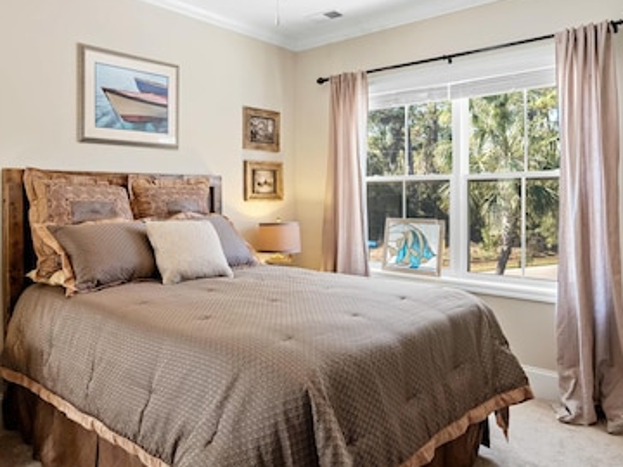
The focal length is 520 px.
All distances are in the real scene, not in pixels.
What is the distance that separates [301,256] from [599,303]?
7.74ft

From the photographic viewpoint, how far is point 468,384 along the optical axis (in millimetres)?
2354

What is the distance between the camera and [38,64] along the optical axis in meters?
2.93

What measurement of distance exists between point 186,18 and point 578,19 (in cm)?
266

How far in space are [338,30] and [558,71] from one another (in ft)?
5.99

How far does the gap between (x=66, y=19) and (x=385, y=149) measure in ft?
8.55

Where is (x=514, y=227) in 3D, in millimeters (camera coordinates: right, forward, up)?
(1395, 3812, 55)

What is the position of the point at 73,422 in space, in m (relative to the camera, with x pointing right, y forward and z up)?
(-1.07, 2.33, -0.84)

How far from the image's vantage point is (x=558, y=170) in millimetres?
3562

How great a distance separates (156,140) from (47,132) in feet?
2.57

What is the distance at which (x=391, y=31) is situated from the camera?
416cm

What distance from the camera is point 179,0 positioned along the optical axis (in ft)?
12.0

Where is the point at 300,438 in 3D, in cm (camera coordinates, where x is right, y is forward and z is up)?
(-4, 154, -57)

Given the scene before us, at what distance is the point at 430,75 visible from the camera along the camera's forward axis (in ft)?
13.1

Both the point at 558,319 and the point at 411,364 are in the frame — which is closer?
the point at 411,364

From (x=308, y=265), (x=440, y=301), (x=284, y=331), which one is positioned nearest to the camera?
(x=284, y=331)

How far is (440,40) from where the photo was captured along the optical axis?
391 centimetres

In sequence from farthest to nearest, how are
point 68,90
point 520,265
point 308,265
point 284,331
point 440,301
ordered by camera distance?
point 308,265 > point 520,265 > point 68,90 > point 440,301 > point 284,331

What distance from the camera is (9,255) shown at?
2821 millimetres

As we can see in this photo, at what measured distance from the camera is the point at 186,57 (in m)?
3.81

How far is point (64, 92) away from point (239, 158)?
1550 millimetres

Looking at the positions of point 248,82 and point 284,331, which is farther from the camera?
point 248,82

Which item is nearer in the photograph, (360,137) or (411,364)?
(411,364)
